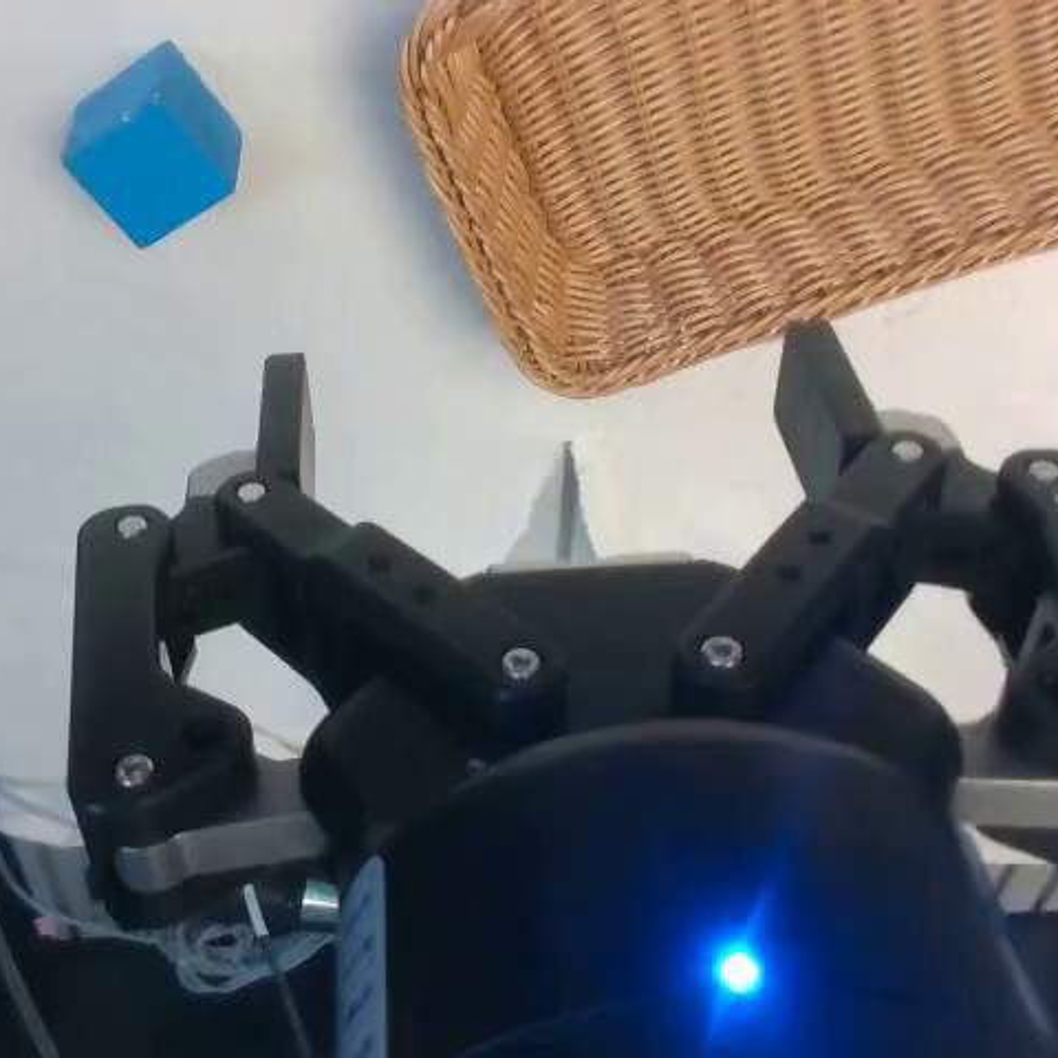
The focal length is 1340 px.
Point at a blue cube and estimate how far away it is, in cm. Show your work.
Pixel: (153, 144)
Opposite edges: (101, 83), (203, 211)
Span in pixels = √((203 − 101)² + (211 − 83)²) = 164 px
Actual span ≈ 6.9 cm
Depth = focal length × actual span ÷ span in pixels = 1340 × 6.9 ÷ 164 = 56.4 cm
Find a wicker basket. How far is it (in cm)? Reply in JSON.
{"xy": [708, 177], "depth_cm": 57.6}
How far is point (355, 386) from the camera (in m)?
0.673
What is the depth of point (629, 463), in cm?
71.2
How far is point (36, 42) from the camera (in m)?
0.545
